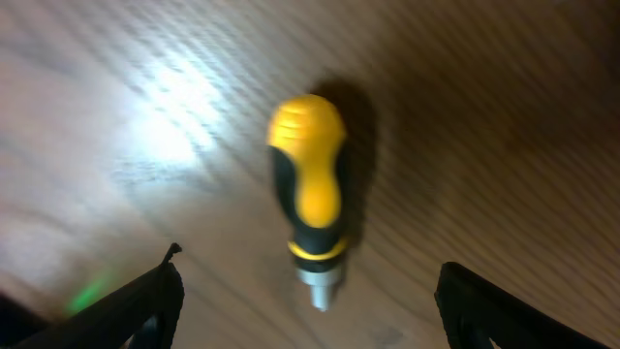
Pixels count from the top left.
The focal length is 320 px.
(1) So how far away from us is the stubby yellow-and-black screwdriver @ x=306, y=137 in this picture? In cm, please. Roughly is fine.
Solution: It's roughly 11 cm from the lens.
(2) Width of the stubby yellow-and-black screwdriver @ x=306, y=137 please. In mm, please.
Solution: Around 24 mm across.
